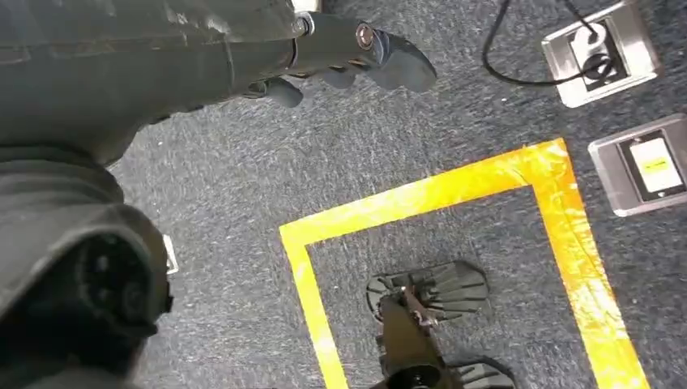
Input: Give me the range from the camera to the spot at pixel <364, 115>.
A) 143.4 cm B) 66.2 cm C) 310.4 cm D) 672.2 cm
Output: B) 66.2 cm
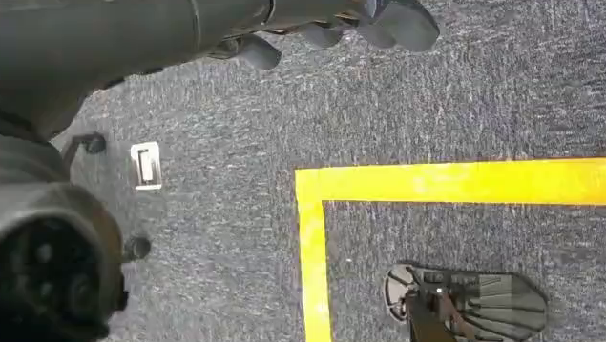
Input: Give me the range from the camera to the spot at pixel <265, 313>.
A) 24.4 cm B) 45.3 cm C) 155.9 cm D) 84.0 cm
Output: D) 84.0 cm
